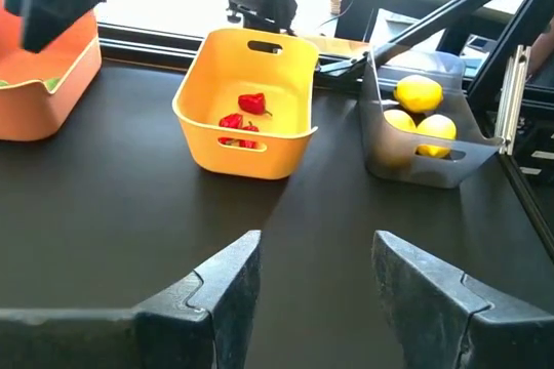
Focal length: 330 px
Input: is the robot's hand on the left or right of the red pepper at (251, 103) in this shot?
Output: right
Input: Should the gripper translate right or left in the image frame to increase separation from the yellow lemon at (418, 91)?
Output: left
